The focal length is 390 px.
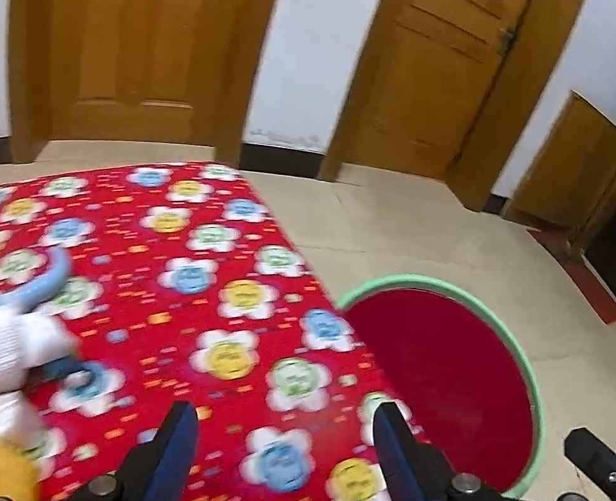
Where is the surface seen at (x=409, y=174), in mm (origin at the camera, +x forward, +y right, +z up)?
(2104, 568, 434)

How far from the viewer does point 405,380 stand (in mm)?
459

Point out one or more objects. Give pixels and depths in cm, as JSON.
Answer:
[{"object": "red flowered tabletop", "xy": [231, 296], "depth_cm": 26.5}]

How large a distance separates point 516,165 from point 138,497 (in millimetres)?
2225

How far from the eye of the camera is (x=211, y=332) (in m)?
0.236

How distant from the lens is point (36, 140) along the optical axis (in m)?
1.316

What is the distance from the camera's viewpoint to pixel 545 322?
1.416 m

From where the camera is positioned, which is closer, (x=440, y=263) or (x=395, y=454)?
(x=395, y=454)

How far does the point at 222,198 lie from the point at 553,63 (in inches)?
75.27

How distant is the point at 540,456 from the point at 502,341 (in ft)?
0.443

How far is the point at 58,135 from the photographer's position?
143.6 cm

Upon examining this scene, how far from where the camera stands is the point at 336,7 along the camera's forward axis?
1.219 m

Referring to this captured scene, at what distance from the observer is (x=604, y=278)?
6.680ft

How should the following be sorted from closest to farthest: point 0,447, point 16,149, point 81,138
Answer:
point 0,447 → point 16,149 → point 81,138

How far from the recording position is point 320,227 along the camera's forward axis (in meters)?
1.426

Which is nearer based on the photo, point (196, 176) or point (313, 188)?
point (196, 176)

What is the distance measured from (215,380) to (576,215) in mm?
2717

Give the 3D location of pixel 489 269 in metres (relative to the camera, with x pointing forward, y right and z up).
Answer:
(1.581, 0.799, -0.061)
